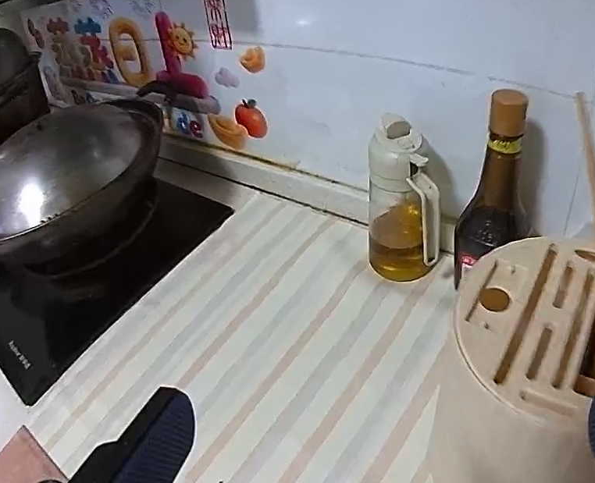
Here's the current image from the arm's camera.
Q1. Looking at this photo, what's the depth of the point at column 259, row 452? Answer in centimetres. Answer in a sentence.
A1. In camera coordinates, the point at column 259, row 452 has a depth of 41.7 centimetres.

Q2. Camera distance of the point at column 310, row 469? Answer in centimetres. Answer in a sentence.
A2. In camera coordinates, the point at column 310, row 469 has a depth of 39.7 centimetres.

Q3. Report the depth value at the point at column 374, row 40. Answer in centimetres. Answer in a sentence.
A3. Looking through the camera, the point at column 374, row 40 is about 46.6 centimetres away.

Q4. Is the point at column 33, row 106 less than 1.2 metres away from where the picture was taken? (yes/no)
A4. yes

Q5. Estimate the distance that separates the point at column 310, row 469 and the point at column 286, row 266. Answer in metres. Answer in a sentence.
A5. As the crow flies, the point at column 310, row 469 to the point at column 286, row 266 is 0.268 metres.

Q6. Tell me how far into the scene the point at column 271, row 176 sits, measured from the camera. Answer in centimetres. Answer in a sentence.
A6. The depth of the point at column 271, row 176 is 70.2 centimetres.

